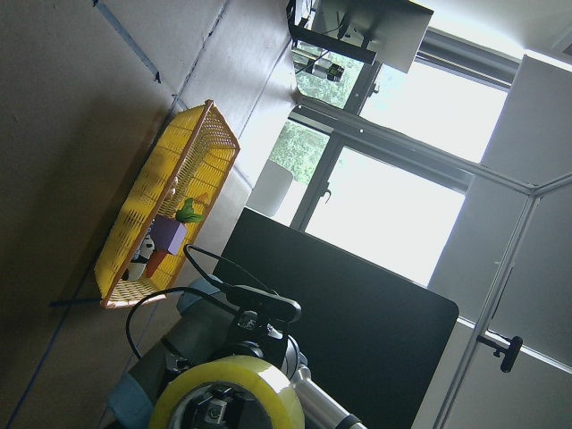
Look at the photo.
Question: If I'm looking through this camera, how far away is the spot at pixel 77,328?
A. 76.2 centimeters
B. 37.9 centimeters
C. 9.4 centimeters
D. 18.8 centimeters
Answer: A. 76.2 centimeters

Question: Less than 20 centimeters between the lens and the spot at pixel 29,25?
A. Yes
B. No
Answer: B. No

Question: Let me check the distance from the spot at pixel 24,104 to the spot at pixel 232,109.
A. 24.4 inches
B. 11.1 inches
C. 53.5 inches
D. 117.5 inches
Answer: A. 24.4 inches

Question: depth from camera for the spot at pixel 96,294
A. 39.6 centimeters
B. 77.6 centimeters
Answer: B. 77.6 centimeters

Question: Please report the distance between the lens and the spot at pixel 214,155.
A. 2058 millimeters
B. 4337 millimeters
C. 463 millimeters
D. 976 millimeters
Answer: D. 976 millimeters

